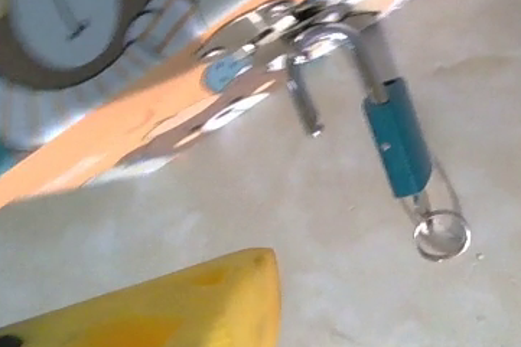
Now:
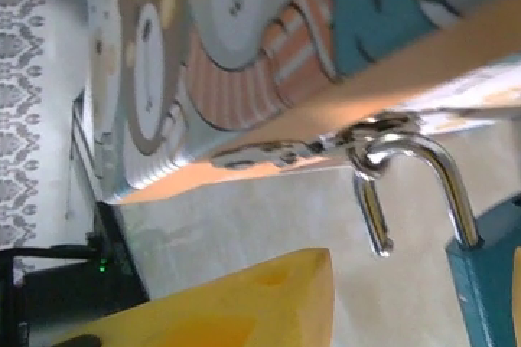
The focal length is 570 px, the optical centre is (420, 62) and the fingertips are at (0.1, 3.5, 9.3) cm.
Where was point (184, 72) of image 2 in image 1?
out of view
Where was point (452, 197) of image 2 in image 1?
[364, 71]
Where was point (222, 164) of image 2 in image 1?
[200, 56]
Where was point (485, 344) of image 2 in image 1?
[408, 182]
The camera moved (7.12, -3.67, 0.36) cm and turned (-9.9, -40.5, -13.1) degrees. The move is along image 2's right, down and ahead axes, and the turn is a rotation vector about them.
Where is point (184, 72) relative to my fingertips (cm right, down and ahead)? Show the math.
Match in image 1: out of view, so can't triangulate
Estimated depth ≈ 9.1 cm
Right of the camera = (x - centre x) × depth / focal length = (184 - 420) × 9.1 / 570 = -3.8 cm
Down from the camera = (y - centre y) × depth / focal length = (72 - 62) × 9.1 / 570 = 0.2 cm
Offset = (right, down, depth) - fingertips = (-3.8, 0.2, 9.1) - (0.1, 3.5, 9.3) = (-3.9, -3.3, -0.2) cm
Between the fingers? no
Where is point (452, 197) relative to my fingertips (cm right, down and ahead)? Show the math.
Match in image 1: (364, 71)
Lens distortion: small
With the camera's turn undone = (364, 71) rotated by (9.9, 40.5, 13.1) degrees = (830, -1)
Disparity in x = 830 - 452 = 378 px
Pixels from centre = 830 - 420 = 410 px
Depth = (focal length × move right - pixels from centre × move ahead) / disparity = (570 × 7.12 - 410 × 0.36) / 378 = (4058.4 - 147.6) / 378 = 3910.8 / 378 = 10.3 cm
Right of the camera = (x - centre x) × depth / focal length = (452 - 420) × 10.3 / 570 = 0.6 cm
Down from the camera = (y - centre y) × depth / focal length = (197 - 62) × 10.3 / 570 = 2.4 cm
Offset = (right, down, depth) - fingertips = (0.6, 2.4, 10.3) - (0.1, 3.5, 9.3) = (0.5, -1.1, 1.0) cm
Between the fingers? maybe
